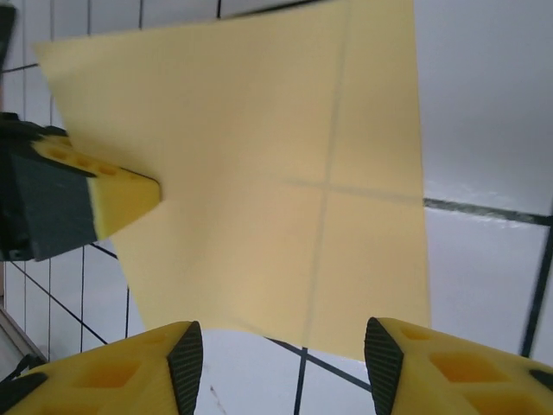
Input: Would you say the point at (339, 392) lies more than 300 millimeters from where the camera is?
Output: No
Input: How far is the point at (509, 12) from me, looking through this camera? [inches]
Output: 5.2 inches
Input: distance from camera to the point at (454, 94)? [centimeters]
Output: 14.6 centimeters
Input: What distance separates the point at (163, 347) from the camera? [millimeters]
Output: 74 millimeters
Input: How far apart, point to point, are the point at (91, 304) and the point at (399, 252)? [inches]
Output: 13.9 inches
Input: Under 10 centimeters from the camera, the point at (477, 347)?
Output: Yes
